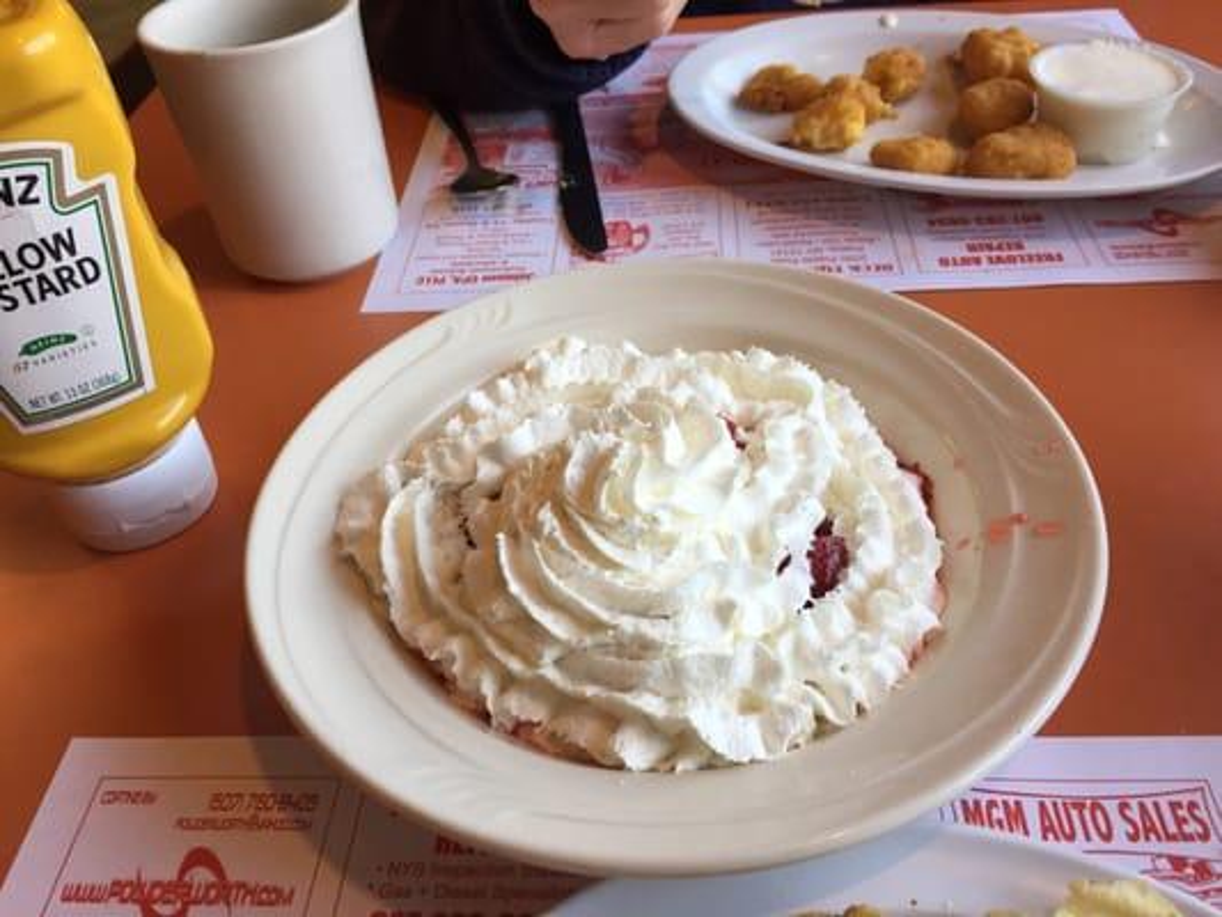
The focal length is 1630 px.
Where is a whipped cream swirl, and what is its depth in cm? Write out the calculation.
Pixel: (654, 553)
Edges: (338, 526), (934, 581)
Span in pixels = √((934 − 338)² + (581 − 526)²) = 599 px
Physical span ≈ 17.1 cm
Depth = focal length × physical span ÷ span in pixels = 1630 × 17.1 ÷ 599 = 46.5 cm
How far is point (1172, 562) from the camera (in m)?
0.507
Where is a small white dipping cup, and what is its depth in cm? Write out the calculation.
Pixel: (1101, 108)
Edges: (1037, 90), (1165, 118)
Span in pixels = √((1165 − 1037)² + (118 − 90)²) = 131 px
Physical span ≈ 5.4 cm
Depth = focal length × physical span ÷ span in pixels = 1630 × 5.4 ÷ 131 = 67.2 cm
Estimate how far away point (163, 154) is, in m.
0.773
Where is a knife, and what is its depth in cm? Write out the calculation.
Pixel: (578, 179)
Edges: (565, 102), (592, 253)
Span in pixels = √((592 − 565)² + (253 − 102)²) = 153 px
Physical span ≈ 6.7 cm
Depth = focal length × physical span ÷ span in pixels = 1630 × 6.7 ÷ 153 = 71.4 cm
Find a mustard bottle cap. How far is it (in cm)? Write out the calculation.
Pixel: (143, 498)
Edges: (72, 530), (214, 466)
Span in pixels = √((214 − 72)² + (530 − 466)²) = 156 px
Physical span ≈ 5.1 cm
Depth = focal length × physical span ÷ span in pixels = 1630 × 5.1 ÷ 156 = 53.3 cm
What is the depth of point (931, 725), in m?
0.422
